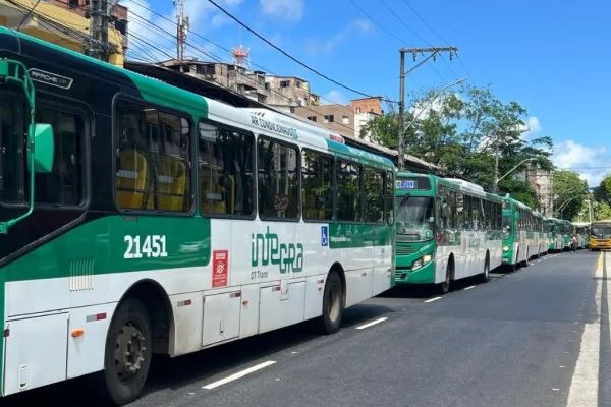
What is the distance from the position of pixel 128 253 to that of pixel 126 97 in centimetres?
141

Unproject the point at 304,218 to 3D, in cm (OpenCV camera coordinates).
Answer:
(-2, 22, 964)

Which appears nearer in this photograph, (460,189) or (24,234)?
(24,234)

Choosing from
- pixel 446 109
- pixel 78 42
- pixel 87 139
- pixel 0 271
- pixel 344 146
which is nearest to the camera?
pixel 0 271

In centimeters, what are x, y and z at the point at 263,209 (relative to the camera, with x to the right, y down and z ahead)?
(-54, 8, 847)

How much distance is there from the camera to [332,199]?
10.7m

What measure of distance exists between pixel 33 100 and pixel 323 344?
609cm

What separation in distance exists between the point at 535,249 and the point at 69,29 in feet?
121

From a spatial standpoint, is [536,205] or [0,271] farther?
[536,205]

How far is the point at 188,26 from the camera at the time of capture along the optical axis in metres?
18.9

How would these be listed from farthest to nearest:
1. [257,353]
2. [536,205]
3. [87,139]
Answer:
[536,205]
[257,353]
[87,139]

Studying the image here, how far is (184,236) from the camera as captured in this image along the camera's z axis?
266 inches

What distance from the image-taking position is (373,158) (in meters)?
12.7

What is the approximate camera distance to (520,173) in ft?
233

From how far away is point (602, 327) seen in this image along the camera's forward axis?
11.8 m

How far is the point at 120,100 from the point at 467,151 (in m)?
57.5

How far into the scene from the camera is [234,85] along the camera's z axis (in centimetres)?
6775

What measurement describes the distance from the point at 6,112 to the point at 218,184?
119 inches

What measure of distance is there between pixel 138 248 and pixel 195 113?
1.72m

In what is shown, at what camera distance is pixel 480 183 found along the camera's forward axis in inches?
2269

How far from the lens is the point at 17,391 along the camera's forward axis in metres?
4.75

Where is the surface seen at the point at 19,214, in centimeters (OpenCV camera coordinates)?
(-205, 8, 475)

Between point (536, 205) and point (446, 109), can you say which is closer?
point (446, 109)
